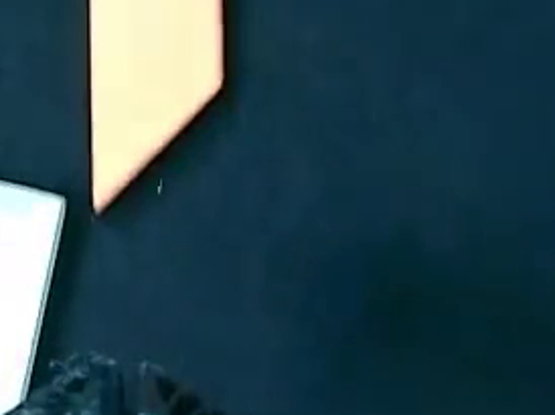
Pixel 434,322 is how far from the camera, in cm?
19.5 centimeters.

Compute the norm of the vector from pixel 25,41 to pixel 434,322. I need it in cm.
10.2 centimeters.

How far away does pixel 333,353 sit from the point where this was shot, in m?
0.192 meters.

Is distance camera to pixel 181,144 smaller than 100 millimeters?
No.

